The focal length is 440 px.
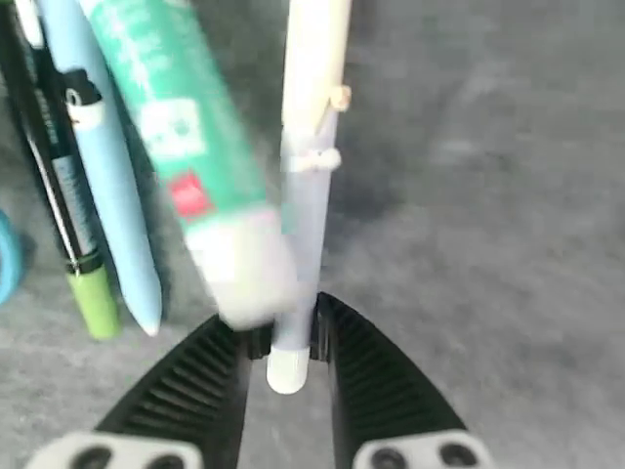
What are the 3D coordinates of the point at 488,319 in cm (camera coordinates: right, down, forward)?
(5.3, 2.7, 14.0)

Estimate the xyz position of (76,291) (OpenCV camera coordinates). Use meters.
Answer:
(-0.073, 0.017, 0.131)

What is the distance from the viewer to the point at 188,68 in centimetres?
9.0

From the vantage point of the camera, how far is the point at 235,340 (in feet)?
0.342

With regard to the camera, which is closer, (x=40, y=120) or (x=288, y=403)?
(x=40, y=120)

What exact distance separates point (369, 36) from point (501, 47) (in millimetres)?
30

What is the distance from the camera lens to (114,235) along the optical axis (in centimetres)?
12.1

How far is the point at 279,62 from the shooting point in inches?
4.12

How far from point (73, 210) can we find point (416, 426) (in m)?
0.101

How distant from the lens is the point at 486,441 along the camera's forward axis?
0.548ft

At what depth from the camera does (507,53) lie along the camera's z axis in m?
0.101

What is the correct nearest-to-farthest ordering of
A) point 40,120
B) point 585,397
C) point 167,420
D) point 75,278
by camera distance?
point 167,420 → point 40,120 → point 75,278 → point 585,397

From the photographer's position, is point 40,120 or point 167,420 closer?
point 167,420

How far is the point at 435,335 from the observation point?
143 millimetres

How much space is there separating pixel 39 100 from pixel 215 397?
0.260ft

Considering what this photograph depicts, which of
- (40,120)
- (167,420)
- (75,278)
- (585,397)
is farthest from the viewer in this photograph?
(585,397)

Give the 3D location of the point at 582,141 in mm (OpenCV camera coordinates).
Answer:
(65, -23, 110)

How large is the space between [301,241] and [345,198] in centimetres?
2.4

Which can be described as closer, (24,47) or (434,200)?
(24,47)

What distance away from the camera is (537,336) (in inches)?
5.60

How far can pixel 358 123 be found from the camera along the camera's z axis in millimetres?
111

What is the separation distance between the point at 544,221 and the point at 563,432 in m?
0.092
